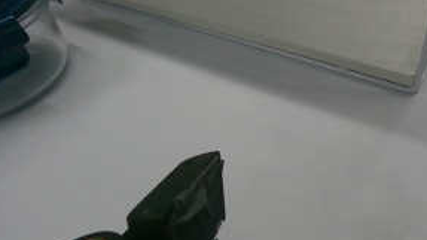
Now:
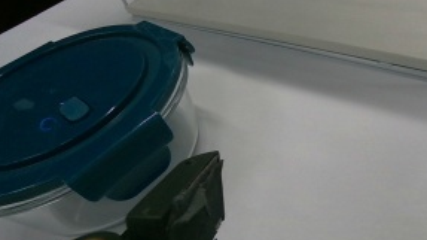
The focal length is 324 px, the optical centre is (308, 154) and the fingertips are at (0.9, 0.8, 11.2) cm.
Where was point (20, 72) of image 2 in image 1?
out of view
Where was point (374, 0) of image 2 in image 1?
[333, 5]
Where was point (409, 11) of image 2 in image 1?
[367, 19]
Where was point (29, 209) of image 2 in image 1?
out of view
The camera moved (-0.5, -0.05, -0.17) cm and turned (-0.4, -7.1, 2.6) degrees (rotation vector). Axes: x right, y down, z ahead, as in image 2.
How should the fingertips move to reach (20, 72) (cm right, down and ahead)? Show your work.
In image 1: out of view, so can't triangulate
Depth ≈ 20.8 cm
Right of the camera ≈ -18.7 cm
Down from the camera ≈ -5.3 cm
From the fingertips = (right, down, depth) - fingertips = (-18.7, -5.3, 20.8) - (0.9, 0.8, 11.2) = (-19.6, -6.1, 9.6) cm
Between the fingers? no
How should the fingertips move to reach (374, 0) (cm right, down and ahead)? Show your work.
In image 1: (333, 5)
Lens distortion: small
Without the rotation = (333, 5) rotated by (0.4, 7.1, -2.6) degrees = (367, -2)
Parallax in x = 367 - 374 = -7 px, too small to triangulate
Depth ≈ 29.4 cm
Right of the camera = (x - centre x) · depth / focal length = (374 - 308) · 29.4 / 324 = 6.0 cm
Down from the camera = (y - centre y) · depth / focal length = (0 - 154) · 29.4 / 324 = -14.0 cm
From the fingertips = (right, down, depth) - fingertips = (6.0, -14.0, 29.4) - (0.9, 0.8, 11.2) = (5.1, -14.8, 18.2) cm
Between the fingers? no
